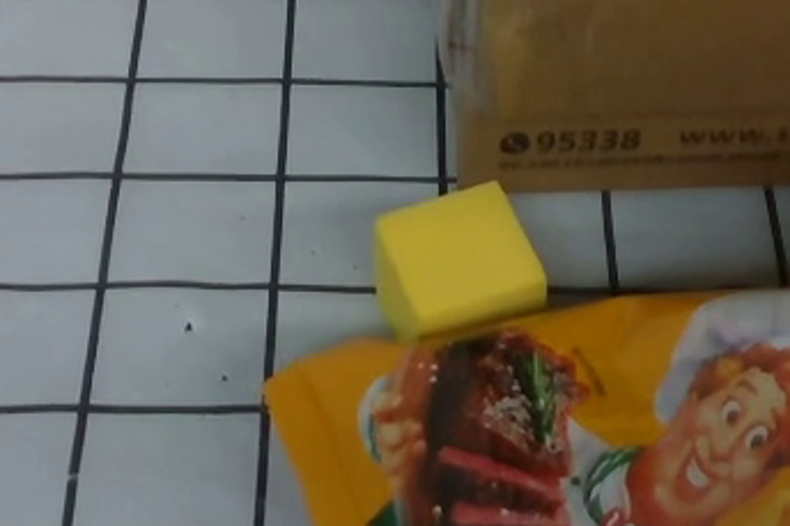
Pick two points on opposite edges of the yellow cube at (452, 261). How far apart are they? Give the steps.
True span ≈ 4.3 cm
Endpoints: (378, 281), (529, 241)
Span in the image = √((529 − 378)² + (281 − 241)²) = 156 px
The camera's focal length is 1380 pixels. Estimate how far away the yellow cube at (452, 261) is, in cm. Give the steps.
Distance from the camera = focal length × true span ÷ span in the image = 1380 × 4.3 ÷ 156 = 38.0 cm
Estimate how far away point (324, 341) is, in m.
0.39
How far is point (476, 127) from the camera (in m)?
0.39
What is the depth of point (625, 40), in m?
0.36
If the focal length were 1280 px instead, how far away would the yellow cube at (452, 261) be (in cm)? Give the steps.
Distance from the camera = focal length × true span ÷ span in the image = 1280 × 4.3 ÷ 156 = 35.3 cm
